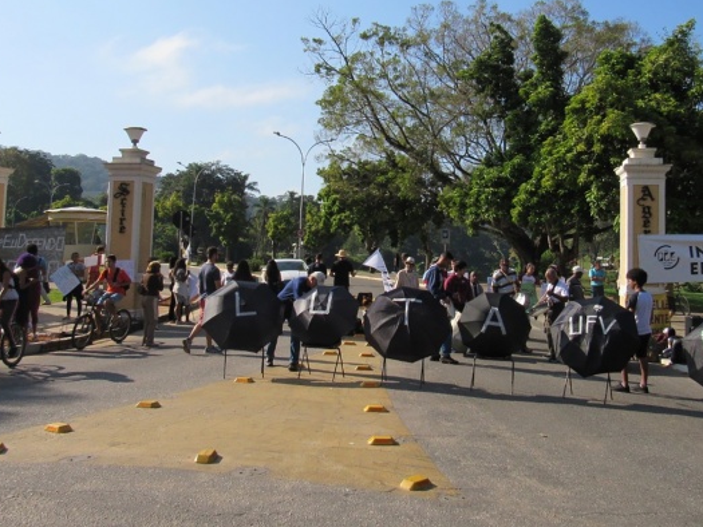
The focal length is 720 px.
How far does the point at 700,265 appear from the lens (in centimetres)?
1441

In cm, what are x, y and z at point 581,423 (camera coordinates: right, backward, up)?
(255, -788, -177)

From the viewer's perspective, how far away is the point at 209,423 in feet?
24.4

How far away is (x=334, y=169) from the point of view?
39184 mm

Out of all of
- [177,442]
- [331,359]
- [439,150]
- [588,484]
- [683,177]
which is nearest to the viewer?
[588,484]

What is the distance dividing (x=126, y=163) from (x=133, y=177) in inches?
14.2

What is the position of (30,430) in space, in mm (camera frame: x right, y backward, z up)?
(-3093, -7192, -1610)

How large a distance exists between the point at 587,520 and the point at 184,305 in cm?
1493

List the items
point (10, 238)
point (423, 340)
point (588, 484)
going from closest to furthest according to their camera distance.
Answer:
1. point (588, 484)
2. point (423, 340)
3. point (10, 238)

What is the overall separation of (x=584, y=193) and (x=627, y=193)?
8894 mm

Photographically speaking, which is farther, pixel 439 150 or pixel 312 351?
pixel 439 150

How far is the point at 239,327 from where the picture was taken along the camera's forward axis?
9.90m

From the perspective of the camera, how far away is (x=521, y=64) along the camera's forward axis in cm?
3271

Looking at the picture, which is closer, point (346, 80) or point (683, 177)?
point (683, 177)

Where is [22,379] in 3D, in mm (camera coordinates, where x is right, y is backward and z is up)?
(-4506, -10232, -1590)

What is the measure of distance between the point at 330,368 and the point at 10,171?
13.1m

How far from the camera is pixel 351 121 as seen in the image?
35563 mm

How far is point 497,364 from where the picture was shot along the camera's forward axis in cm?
1258

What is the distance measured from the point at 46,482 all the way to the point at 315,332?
5032 mm

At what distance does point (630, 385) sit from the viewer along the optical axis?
34.5ft

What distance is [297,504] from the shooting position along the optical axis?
5.03 metres

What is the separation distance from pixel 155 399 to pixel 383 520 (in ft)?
15.7

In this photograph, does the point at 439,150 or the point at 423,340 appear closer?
the point at 423,340
